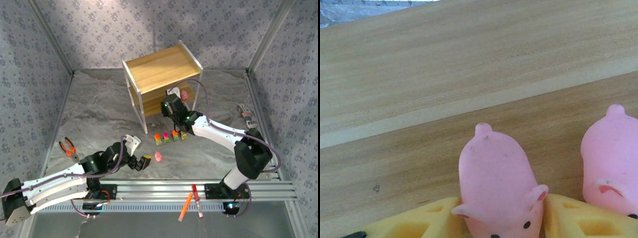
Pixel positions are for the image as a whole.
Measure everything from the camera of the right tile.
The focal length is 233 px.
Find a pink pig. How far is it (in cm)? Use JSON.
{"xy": [498, 195], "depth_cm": 7.4}
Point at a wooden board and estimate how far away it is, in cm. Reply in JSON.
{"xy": [457, 65], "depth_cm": 15.0}
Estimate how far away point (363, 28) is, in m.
0.183
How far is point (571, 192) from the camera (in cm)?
10.1
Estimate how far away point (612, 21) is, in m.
0.156
